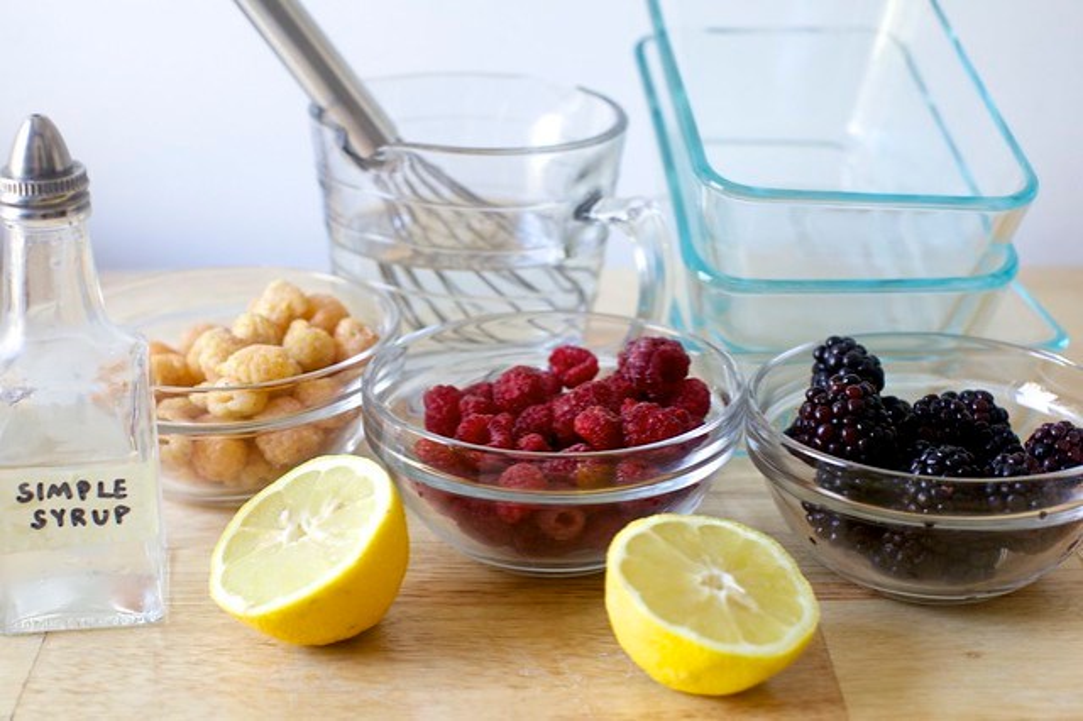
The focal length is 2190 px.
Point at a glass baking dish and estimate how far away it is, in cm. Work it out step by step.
Position in the image: (826, 297)
Edge pixels: (674, 232), (1060, 347)
Size in pixels = √((1060 - 674)² + (347 - 232)²) = 403 px
True size ≈ 15.3 cm
Distance from the camera = focal length × true size / size in pixels = 2190 × 15.3 / 403 = 83.1 cm
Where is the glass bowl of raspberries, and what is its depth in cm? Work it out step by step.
Position in the image: (549, 430)
Edge pixels: (369, 440), (742, 420)
Size in pixels = √((742 - 369)² + (440 - 420)²) = 374 px
True size ≈ 12.5 cm
Distance from the camera = focal length × true size / size in pixels = 2190 × 12.5 / 374 = 73.2 cm
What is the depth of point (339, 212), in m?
0.87
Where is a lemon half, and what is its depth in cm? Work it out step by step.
Position in the image: (706, 603)
Edge pixels: (606, 566), (809, 640)
Size in pixels = √((809 - 606)² + (640 - 566)²) = 216 px
True size ≈ 6.7 cm
Distance from the camera = focal length × true size / size in pixels = 2190 × 6.7 / 216 = 67.9 cm
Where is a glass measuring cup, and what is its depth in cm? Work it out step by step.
Position in the image: (488, 197)
Edge pixels: (322, 183), (660, 217)
Size in pixels = √((660 - 322)² + (217 - 183)²) = 340 px
True size ≈ 13.3 cm
Distance from the camera = focal length × true size / size in pixels = 2190 × 13.3 / 340 = 85.7 cm
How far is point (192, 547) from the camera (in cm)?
76.8
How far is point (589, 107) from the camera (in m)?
0.91
